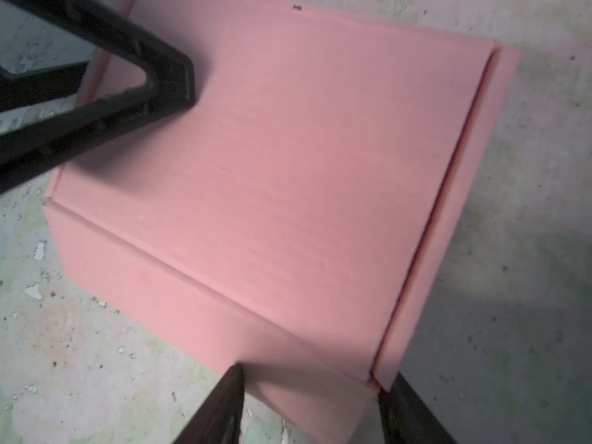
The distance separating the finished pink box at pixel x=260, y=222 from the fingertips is 0.056 metres.
